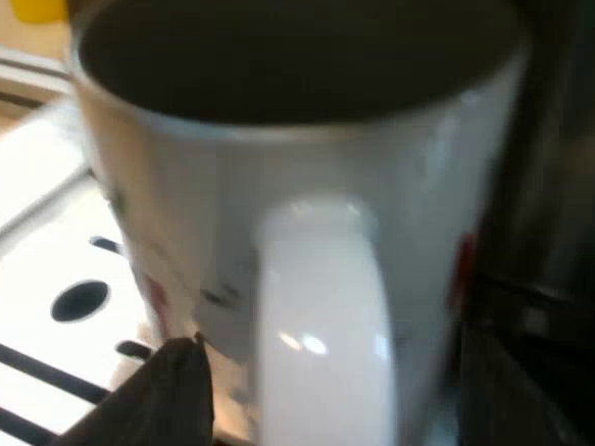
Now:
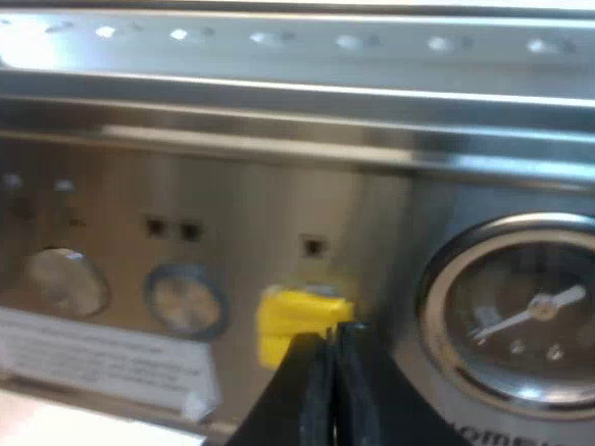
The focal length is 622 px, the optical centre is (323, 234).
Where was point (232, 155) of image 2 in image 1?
out of view
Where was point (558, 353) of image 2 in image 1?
out of view
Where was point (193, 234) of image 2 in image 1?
out of view
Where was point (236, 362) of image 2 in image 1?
out of view
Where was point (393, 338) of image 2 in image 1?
out of view
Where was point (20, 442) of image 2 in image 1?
out of view
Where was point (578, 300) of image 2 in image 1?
out of view
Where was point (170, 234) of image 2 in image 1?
out of view
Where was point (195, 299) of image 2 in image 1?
out of view
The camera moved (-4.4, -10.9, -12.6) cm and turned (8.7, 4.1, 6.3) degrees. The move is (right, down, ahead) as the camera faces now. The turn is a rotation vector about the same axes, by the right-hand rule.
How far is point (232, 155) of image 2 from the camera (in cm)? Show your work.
In image 1: out of view, so can't triangulate
Depth by eye ≈ 11.9 cm
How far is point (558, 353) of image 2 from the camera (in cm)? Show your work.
In image 1: out of view, so can't triangulate
Depth by eye ≈ 12.2 cm
